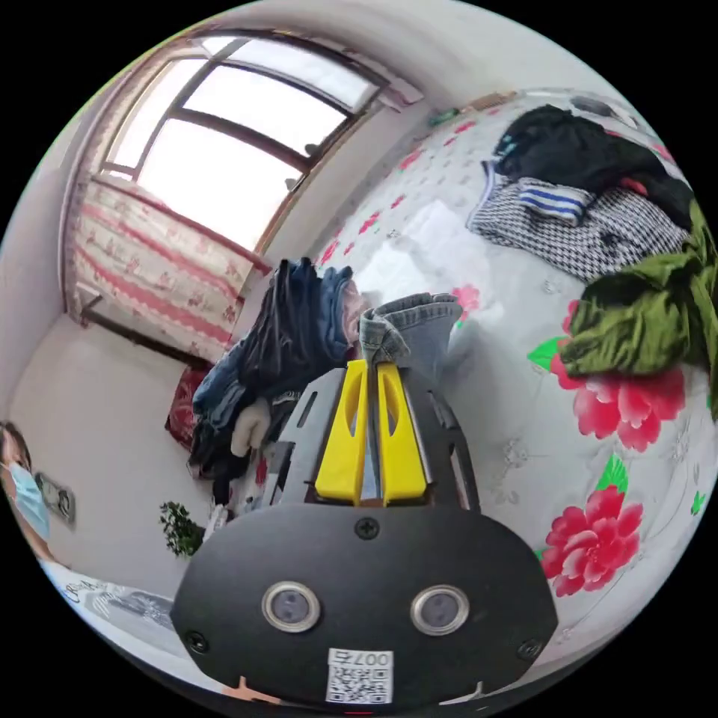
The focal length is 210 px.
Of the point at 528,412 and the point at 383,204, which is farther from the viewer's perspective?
the point at 383,204

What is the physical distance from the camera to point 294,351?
380mm

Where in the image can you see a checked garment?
(582, 217)

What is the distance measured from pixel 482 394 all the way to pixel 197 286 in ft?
5.964

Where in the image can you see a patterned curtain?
(151, 269)

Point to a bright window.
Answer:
[245, 127]

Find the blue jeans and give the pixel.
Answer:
(408, 321)

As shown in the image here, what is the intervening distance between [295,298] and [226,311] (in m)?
1.348

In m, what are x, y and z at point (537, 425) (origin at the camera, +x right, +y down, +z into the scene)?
(0.192, 0.063, 0.175)

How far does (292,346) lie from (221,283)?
4.692ft

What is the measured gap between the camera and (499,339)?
0.245 meters

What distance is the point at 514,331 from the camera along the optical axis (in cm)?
23.1

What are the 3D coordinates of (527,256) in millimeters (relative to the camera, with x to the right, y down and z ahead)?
(258, -170, 237)

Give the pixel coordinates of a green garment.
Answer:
(642, 321)

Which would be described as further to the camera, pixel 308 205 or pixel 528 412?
pixel 308 205

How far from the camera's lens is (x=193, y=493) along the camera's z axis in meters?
1.099

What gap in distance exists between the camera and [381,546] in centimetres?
4.0

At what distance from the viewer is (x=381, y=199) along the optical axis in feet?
2.571

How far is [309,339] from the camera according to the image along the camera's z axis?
428mm

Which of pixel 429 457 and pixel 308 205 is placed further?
pixel 308 205

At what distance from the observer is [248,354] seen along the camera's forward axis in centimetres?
52.1

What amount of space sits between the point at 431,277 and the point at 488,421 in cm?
29.2
